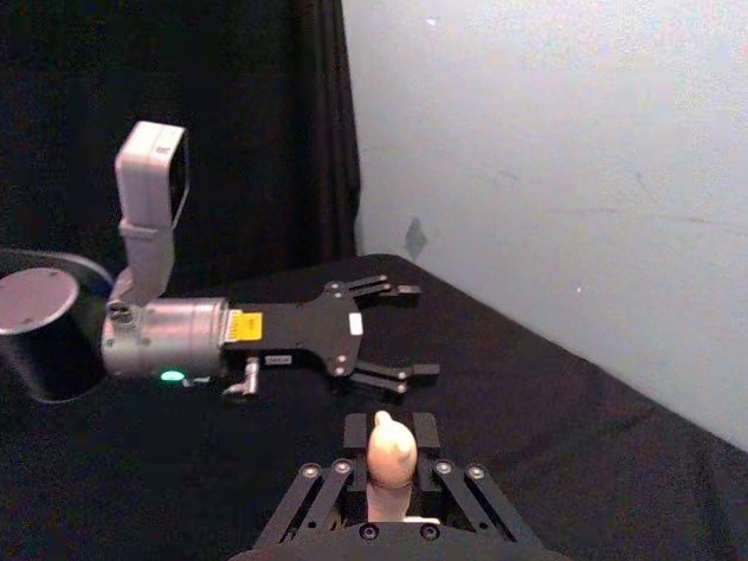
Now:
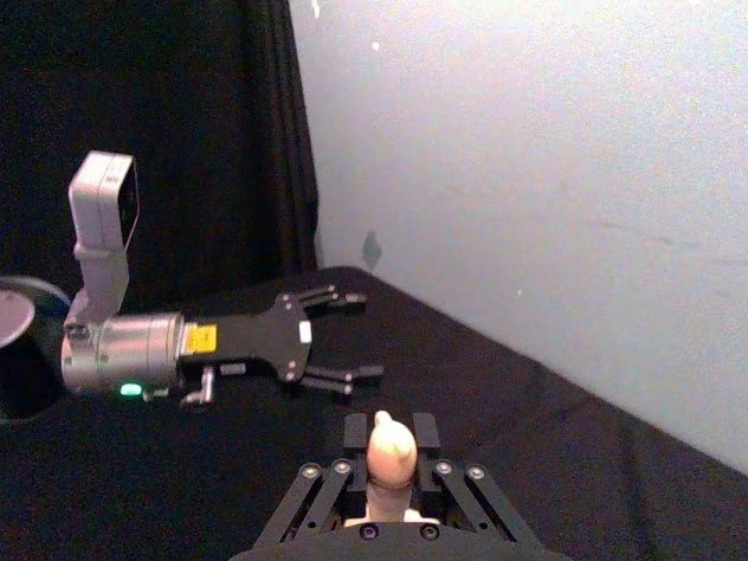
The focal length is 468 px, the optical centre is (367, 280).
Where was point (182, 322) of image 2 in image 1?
[227, 308]
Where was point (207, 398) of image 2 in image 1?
[251, 389]
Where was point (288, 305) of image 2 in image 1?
[337, 295]
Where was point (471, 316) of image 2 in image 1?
[521, 311]
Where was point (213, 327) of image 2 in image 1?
[259, 314]
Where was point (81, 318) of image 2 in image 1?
[124, 300]
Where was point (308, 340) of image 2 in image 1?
[358, 332]
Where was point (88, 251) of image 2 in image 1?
[134, 228]
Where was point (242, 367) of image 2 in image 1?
[287, 358]
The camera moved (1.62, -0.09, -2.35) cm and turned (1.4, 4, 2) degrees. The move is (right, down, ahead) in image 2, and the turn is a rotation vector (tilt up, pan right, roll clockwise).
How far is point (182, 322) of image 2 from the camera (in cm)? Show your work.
Match in image 1: (227, 308)
Lens distortion: small
With the camera's turn undone = (227, 308) rotated by (-1.4, -4, -2) degrees = (192, 326)
Parallax in x = 192 - 182 = 10 px
Pixels from centre = 192 - 367 = -175 px
Depth = (focal length × move right - pixels from centre × move ahead) / parallax = (468 × 1.62 - (-175) × (-2.35)) / 10 = (758.16 - 411.25) / 10 = 346.91 / 10 = 34.7 cm
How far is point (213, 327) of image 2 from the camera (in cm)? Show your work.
Match in image 1: (259, 314)
Lens distortion: small
With the camera's turn undone = (259, 314) rotated by (-1.4, -4, -2) degrees = (225, 331)
Parallax in x = 225 - 213 = 12 px
Pixels from centre = 225 - 367 = -142 px
Depth = (focal length × move right - pixels from centre × move ahead) / parallax = (468 × 1.62 - (-142) × (-2.35)) / 12 = (758.16 - 333.7) / 12 = 424.46 / 12 = 35.4 cm
